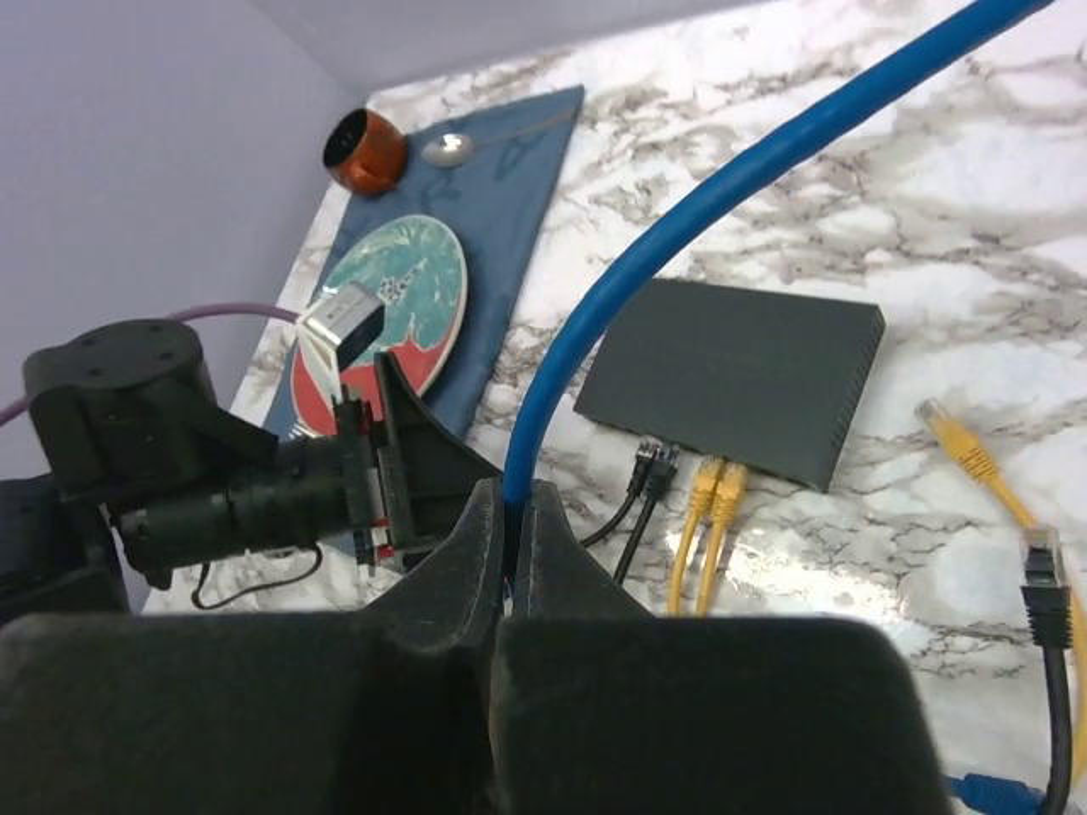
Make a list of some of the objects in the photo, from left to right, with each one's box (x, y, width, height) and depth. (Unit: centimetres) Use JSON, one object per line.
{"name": "blue placemat", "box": [265, 87, 319, 351], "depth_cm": 57.3}
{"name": "round patterned plate", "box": [290, 214, 177, 221], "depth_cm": 59.9}
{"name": "brown cup", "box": [323, 109, 85, 86], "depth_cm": 64.1}
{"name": "metal spoon", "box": [421, 109, 155, 59], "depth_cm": 63.1}
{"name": "yellow ethernet cable", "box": [667, 458, 57, 157], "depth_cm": 36.7}
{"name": "yellow ethernet cable", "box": [696, 462, 51, 154], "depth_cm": 36.1}
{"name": "yellow ethernet cable", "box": [915, 399, 172, 389], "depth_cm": 29.8}

